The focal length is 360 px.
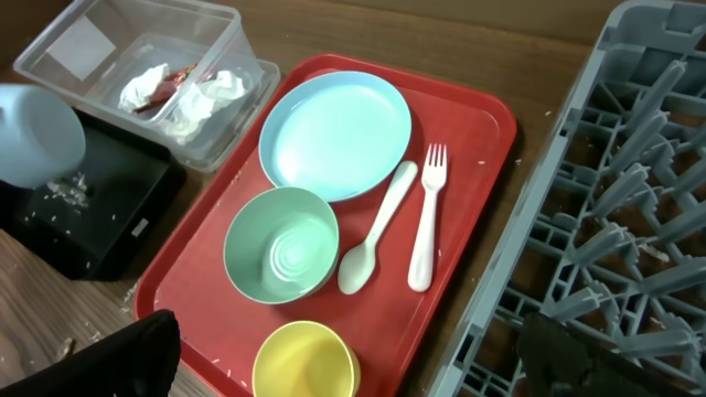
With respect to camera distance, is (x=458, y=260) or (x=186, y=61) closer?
(x=458, y=260)

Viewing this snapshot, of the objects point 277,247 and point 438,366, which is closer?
point 438,366

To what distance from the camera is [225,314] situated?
377 mm

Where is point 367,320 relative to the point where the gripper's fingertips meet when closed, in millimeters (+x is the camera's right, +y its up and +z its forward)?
(18, -82, 246)

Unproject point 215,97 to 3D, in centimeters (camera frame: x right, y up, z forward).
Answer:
(-17.1, 12.7, 45.5)

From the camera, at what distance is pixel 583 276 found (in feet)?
1.019

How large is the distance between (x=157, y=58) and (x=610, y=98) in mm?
643

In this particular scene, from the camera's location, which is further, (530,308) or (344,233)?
(344,233)

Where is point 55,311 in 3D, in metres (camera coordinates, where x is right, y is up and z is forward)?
(-0.357, -0.139, 0.430)

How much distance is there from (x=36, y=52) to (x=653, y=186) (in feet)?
2.555

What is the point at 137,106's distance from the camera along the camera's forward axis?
0.521 meters

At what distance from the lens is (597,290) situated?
11.51 inches

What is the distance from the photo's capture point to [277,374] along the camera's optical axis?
27.3 cm

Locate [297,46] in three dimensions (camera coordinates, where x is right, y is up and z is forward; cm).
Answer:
(-7.9, 22.6, 53.5)

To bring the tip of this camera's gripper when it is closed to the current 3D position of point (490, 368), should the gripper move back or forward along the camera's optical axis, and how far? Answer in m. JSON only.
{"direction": "forward", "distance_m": 0.207}

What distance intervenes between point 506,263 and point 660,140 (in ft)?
0.689

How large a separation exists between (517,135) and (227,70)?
0.356m

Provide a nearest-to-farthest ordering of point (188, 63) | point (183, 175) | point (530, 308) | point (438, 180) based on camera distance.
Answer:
point (530, 308) → point (438, 180) → point (183, 175) → point (188, 63)

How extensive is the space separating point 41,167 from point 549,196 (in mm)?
534

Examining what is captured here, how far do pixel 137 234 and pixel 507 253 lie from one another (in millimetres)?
406

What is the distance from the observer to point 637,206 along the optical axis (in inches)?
12.66

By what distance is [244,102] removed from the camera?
488 mm

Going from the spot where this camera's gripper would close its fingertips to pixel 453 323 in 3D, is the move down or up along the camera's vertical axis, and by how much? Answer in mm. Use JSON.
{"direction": "down", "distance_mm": 80}

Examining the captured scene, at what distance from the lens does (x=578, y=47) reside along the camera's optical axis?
1.384ft

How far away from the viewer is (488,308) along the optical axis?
234 millimetres

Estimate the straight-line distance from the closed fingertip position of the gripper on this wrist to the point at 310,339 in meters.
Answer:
0.211

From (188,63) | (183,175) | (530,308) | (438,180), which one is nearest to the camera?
(530,308)
